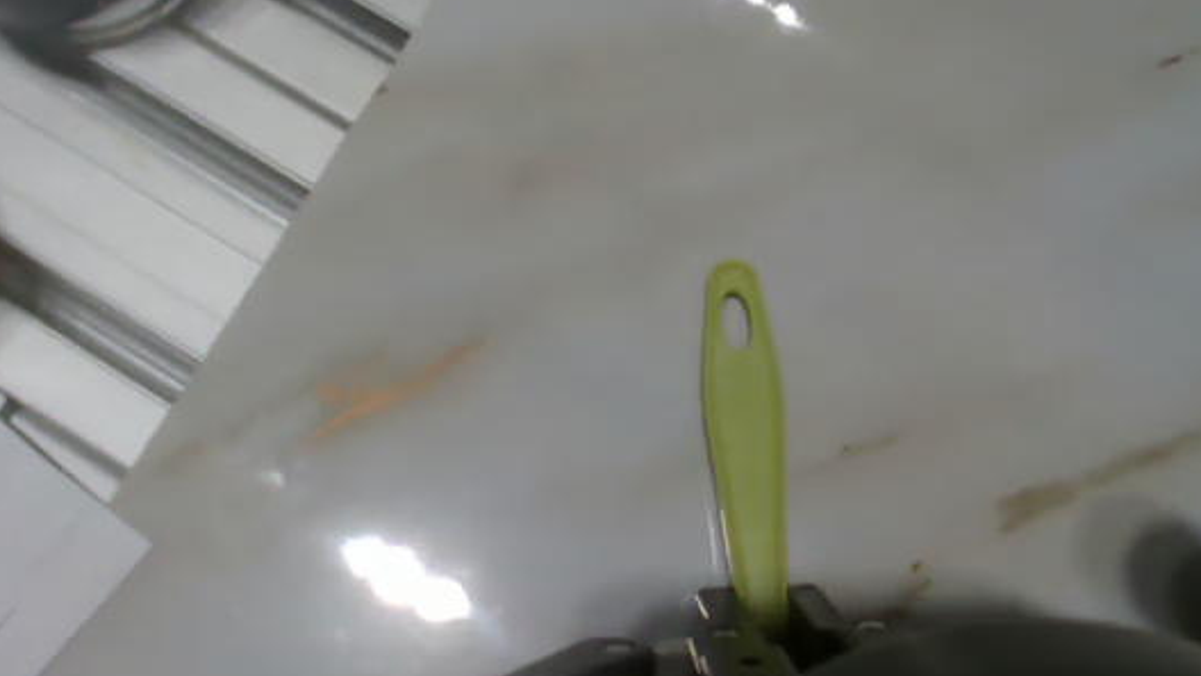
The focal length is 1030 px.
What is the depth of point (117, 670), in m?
0.21
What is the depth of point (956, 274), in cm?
23.6
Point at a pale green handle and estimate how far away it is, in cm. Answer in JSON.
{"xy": [740, 381], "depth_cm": 22.1}
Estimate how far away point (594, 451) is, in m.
0.22
